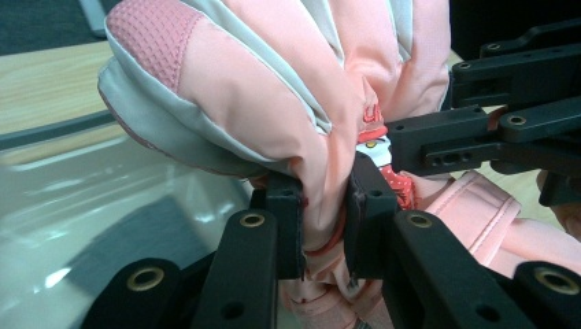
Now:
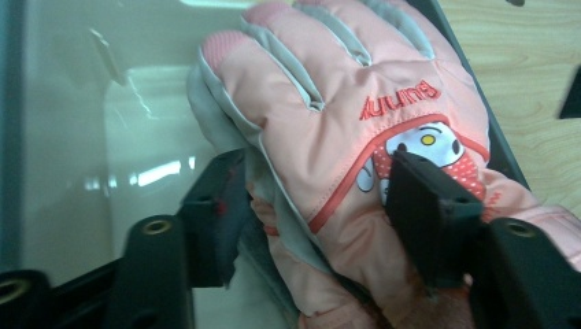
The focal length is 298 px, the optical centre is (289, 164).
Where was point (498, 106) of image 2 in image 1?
hidden
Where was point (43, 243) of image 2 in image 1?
out of view
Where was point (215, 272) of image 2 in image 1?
on the gripper
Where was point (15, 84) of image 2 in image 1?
out of view
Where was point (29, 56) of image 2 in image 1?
out of view
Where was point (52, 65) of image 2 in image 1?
out of view
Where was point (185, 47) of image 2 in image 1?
[40, 191]
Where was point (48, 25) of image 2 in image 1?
out of view
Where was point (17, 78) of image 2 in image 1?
out of view
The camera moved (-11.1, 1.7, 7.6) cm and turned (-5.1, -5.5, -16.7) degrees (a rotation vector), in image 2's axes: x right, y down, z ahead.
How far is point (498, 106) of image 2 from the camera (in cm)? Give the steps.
Same point in image 1: hidden, so can't triangulate
Depth by eye ≈ 29.3 cm
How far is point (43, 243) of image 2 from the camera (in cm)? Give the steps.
Same point in image 1: out of view, so can't triangulate
Depth by eye ≈ 8.9 cm
